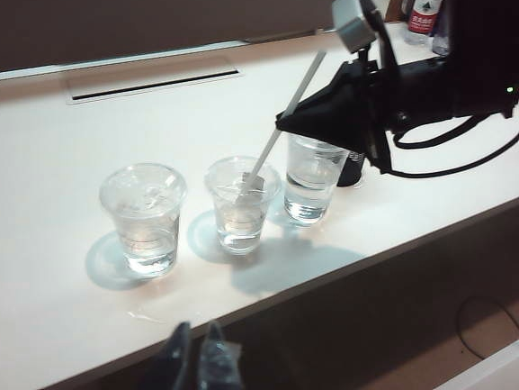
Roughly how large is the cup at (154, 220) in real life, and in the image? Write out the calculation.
Real span ≈ 13.7 cm
Endpoints: (131, 165), (173, 264)
Apparent span = √((173 - 131)² + (264 - 165)²) = 108 px
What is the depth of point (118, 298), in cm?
49.4
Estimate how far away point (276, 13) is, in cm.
107.0
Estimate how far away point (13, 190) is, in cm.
62.9
